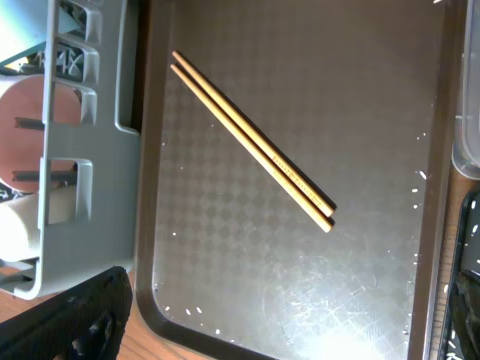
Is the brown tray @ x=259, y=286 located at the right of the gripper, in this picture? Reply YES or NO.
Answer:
NO
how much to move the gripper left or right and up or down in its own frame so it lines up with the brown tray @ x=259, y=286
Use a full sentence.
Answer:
Move the gripper 0.026 meters to the left and 0.152 meters down.
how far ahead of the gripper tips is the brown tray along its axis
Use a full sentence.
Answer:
To be level with the brown tray, the gripper must still advance 0.168 meters.
